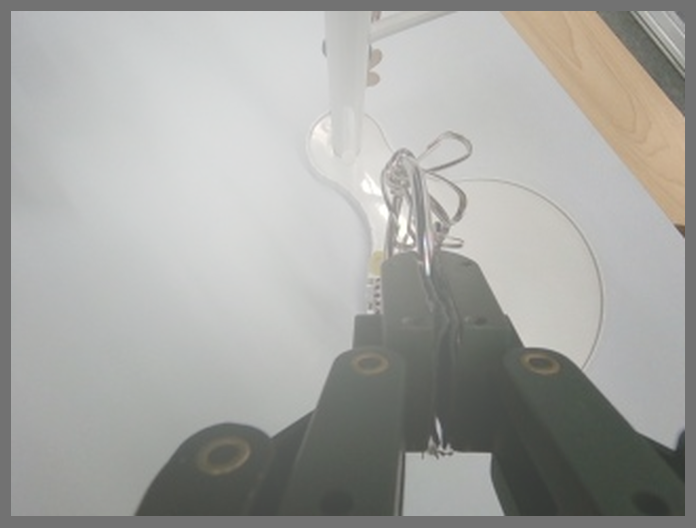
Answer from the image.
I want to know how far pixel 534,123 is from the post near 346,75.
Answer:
18.8 centimeters
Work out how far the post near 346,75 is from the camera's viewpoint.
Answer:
22.3 centimeters
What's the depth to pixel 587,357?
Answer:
30.5 centimeters
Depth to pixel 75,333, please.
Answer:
32.2 centimeters
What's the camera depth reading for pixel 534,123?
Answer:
34.2 centimeters
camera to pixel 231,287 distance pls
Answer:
32.5 centimeters
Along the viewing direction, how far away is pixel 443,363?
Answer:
8.5 centimeters
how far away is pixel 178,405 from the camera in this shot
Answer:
31.4 centimeters
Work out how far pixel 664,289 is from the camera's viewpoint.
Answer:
32.1 centimeters
